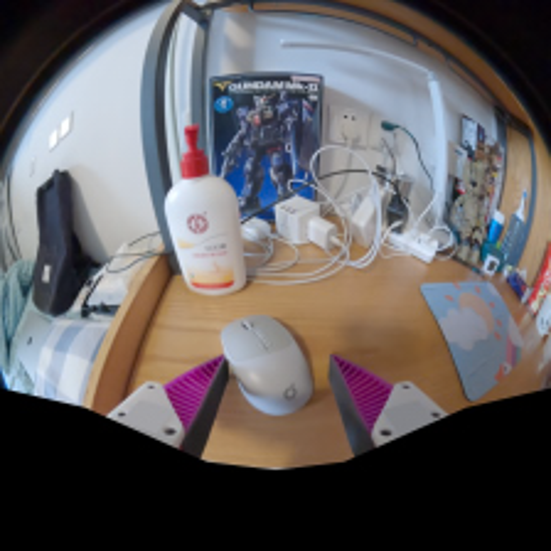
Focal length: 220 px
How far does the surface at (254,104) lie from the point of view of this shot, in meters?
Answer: 0.267 m or so.
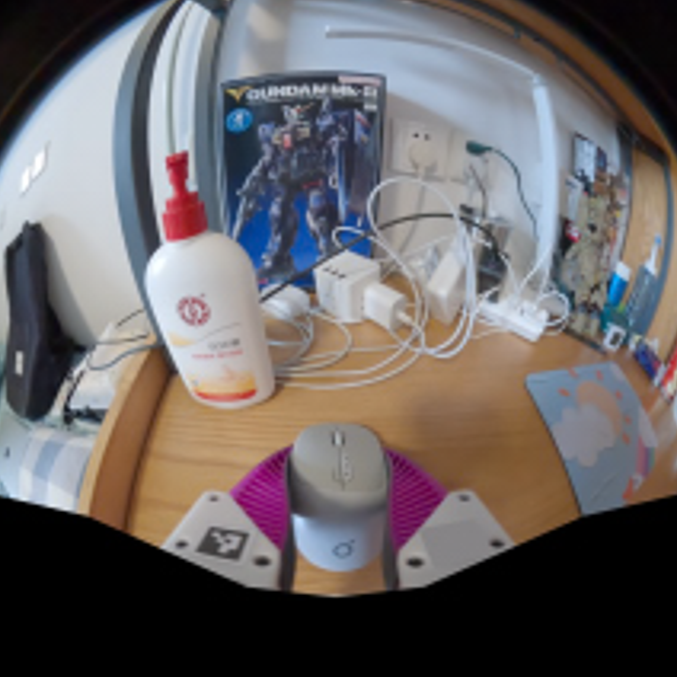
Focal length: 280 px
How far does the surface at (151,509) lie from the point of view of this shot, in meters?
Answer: 0.148 m or so.
